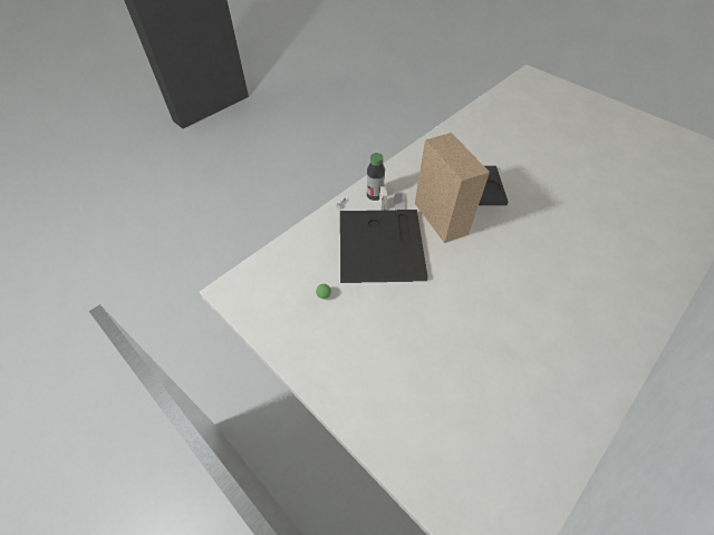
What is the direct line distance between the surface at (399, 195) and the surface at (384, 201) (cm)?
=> 6.8 centimetres
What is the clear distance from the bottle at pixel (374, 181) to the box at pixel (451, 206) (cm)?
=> 8.1 centimetres
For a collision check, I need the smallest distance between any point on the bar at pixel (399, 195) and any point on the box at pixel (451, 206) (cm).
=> 2.5 centimetres
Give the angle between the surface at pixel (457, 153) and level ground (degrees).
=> 0 degrees
